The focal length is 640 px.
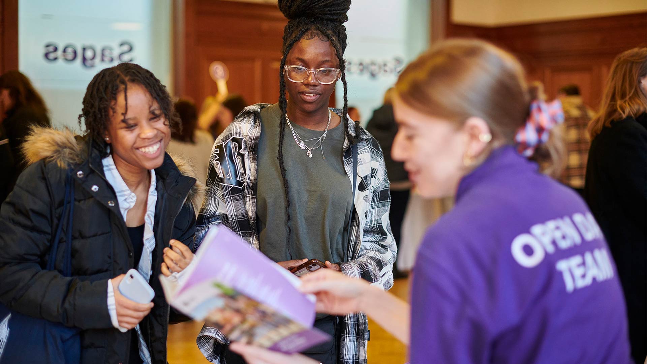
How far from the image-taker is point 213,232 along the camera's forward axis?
1.12 m

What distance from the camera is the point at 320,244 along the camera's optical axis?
2.11 metres

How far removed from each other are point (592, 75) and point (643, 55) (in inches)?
237

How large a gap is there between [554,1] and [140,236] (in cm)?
802

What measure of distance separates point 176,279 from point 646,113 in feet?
7.35

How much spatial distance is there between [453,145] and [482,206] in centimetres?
15

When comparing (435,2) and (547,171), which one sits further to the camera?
(435,2)

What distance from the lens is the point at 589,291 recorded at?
1084 millimetres

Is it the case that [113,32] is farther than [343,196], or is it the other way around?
[113,32]

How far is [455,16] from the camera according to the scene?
859 cm

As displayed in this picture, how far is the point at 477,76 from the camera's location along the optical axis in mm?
1143

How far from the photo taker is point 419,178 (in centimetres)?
125

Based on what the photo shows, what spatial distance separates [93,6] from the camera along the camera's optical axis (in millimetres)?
5934

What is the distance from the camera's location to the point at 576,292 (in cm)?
106

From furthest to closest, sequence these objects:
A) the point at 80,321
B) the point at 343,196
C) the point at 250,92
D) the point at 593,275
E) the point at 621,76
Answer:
1. the point at 250,92
2. the point at 621,76
3. the point at 343,196
4. the point at 80,321
5. the point at 593,275

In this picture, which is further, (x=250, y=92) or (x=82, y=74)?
(x=250, y=92)

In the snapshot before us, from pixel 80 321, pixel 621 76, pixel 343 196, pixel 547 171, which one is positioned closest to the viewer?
pixel 547 171

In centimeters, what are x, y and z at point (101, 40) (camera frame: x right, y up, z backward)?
(-209, 134, -603)

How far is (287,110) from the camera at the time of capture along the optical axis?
2.25 m

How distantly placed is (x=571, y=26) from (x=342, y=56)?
724 centimetres

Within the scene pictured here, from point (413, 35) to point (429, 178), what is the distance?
7.43 metres

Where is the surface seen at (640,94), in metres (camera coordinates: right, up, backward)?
(1.43, 0.39, -2.88)

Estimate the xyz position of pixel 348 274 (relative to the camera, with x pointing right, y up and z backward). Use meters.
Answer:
(0.08, -0.29, -2.04)
